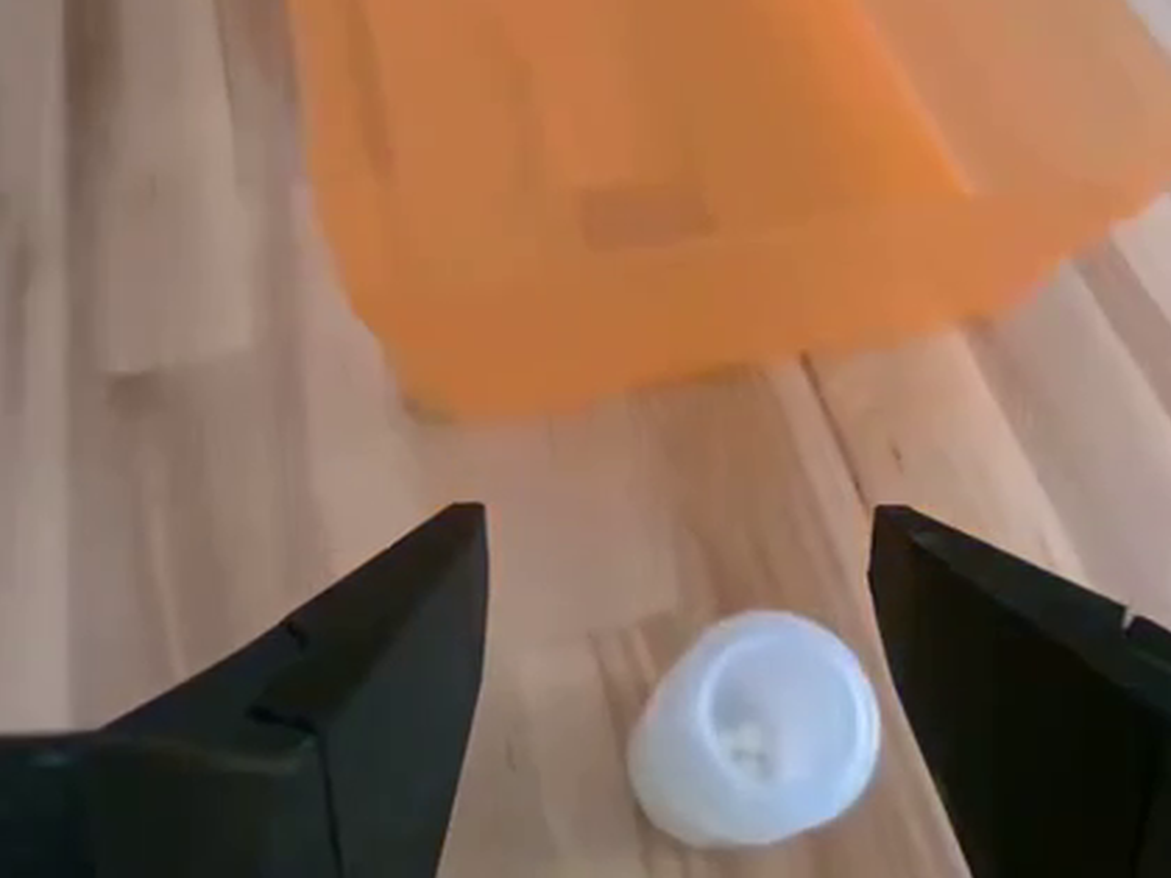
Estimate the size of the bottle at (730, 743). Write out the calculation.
Real size: about 5.1 cm
Edges: (636, 791), (865, 676)
Size in pixels = sqrt((865 - 636)^2 + (791 - 676)^2) = 256 px
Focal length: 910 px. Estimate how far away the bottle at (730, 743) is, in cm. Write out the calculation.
Distance = focal length * real size / size in pixels = 910 * 5.1 / 256 = 18.1 cm
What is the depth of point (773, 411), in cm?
22.8
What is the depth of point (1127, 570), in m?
0.214
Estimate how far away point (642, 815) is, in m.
0.182
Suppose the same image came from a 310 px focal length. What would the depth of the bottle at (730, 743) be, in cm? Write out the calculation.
Distance = focal length * real size / size in pixels = 310 * 5.1 / 256 = 6.2 cm
